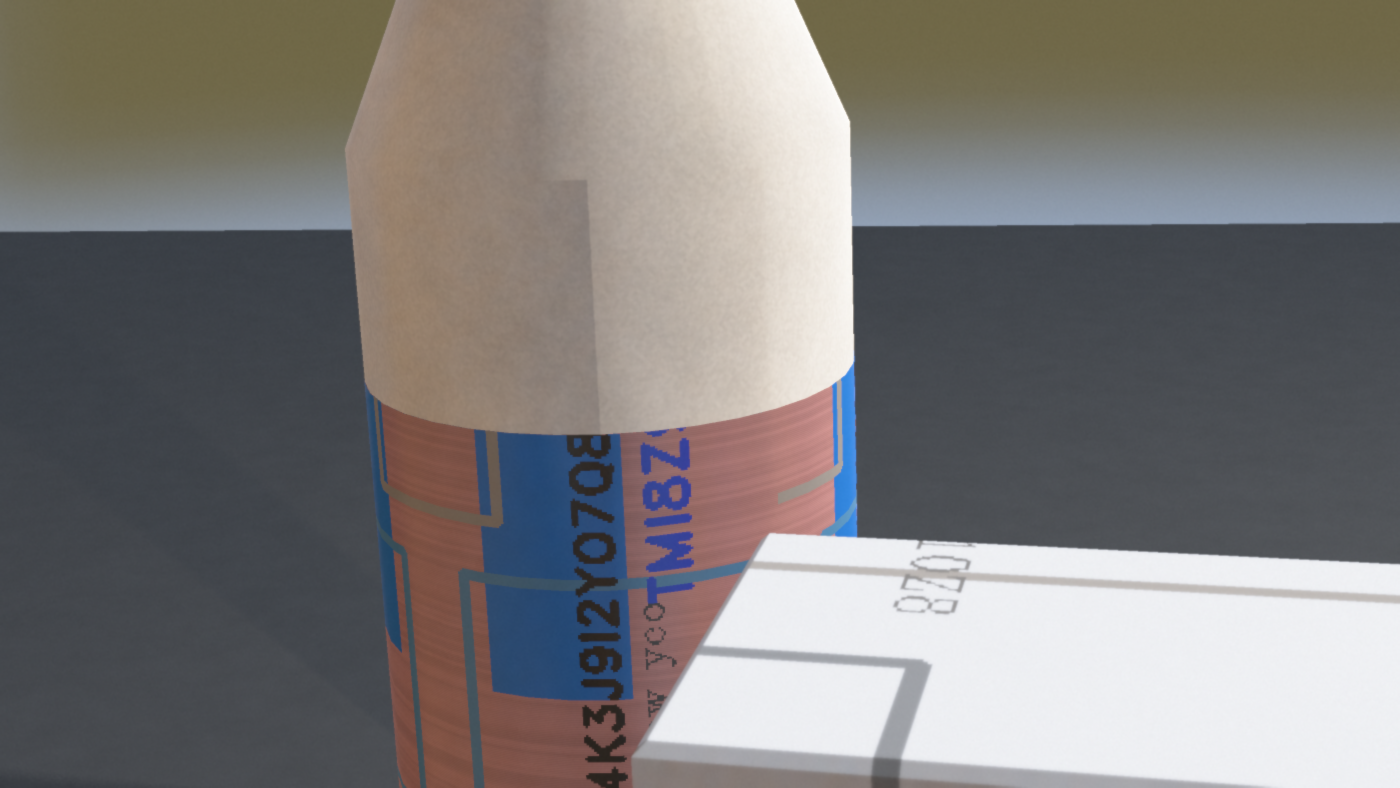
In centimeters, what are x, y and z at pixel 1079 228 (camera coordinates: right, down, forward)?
(82.5, -36.0, 456.8)

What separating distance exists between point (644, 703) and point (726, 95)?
8.8cm

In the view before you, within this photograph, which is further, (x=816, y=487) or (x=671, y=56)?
(x=816, y=487)

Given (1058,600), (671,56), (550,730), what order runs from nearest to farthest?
(1058,600) < (671,56) < (550,730)

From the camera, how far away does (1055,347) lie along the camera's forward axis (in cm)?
365.9

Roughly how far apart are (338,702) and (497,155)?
214.2 cm

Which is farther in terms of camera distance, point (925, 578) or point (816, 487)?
point (816, 487)

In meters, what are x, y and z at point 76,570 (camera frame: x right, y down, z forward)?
(-0.827, 0.234, 2.789)

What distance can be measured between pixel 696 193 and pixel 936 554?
139 millimetres

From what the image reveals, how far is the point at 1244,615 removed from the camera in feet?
0.460

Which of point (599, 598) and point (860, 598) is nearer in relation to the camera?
point (860, 598)

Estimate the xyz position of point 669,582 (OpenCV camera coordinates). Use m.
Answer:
(-0.004, 0.027, 0.299)

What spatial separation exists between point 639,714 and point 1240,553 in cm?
249.3

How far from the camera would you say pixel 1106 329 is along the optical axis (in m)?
3.760

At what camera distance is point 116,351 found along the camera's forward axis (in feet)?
12.698

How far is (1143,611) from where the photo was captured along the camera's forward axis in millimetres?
141

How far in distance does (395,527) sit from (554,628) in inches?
1.24

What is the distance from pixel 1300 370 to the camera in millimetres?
3469

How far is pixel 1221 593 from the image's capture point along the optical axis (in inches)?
5.67

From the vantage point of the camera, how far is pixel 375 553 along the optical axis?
2.808 meters

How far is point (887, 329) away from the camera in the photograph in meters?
3.816

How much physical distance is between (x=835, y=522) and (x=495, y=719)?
0.059 metres

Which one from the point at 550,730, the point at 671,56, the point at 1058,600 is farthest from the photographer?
the point at 550,730
